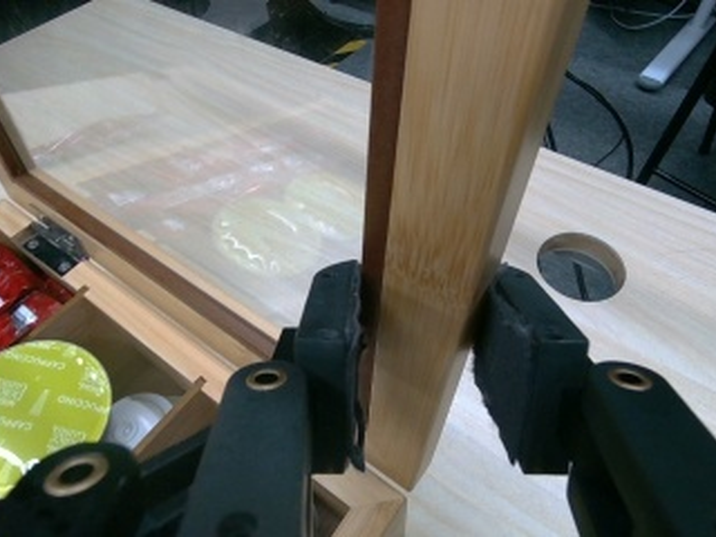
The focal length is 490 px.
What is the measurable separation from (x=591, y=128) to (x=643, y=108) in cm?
18.2

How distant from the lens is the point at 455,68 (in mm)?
64

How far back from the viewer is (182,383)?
183 mm

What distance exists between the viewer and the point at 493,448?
224 mm

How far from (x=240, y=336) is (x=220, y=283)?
0.397ft

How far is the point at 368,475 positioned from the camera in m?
0.150

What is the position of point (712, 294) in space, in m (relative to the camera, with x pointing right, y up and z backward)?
(0.199, -0.015, -0.265)

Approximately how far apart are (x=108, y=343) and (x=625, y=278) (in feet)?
0.887

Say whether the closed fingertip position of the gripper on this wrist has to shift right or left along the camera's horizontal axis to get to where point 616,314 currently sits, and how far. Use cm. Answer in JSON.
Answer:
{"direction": "right", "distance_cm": 12.9}

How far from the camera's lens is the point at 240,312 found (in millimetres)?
196

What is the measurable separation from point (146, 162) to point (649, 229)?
346mm

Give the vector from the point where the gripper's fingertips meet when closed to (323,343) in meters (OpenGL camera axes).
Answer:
(-0.018, -0.005, 0.038)

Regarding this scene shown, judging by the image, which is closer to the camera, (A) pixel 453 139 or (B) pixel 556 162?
(A) pixel 453 139

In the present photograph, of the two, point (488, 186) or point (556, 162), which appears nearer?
point (488, 186)

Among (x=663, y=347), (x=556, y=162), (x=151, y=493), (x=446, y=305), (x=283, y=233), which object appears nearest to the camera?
(x=151, y=493)

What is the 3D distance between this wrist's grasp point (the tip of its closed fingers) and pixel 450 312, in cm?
2.6

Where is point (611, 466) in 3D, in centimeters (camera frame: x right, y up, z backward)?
(3.1, -2.4, -5.8)

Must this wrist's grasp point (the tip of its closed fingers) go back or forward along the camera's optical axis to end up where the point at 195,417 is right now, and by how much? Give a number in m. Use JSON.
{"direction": "forward", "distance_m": 0.063}

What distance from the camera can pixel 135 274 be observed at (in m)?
0.203

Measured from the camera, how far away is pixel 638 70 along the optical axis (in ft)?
4.786

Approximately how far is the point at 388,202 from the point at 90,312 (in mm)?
169

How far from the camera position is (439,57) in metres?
0.064

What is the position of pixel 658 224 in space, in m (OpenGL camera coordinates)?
(0.188, 0.027, -0.296)

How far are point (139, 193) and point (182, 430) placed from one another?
0.218 meters

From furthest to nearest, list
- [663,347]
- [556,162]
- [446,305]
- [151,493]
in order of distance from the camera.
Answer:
[556,162] > [663,347] > [446,305] > [151,493]

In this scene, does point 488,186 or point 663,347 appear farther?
point 663,347

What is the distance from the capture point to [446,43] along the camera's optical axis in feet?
0.205
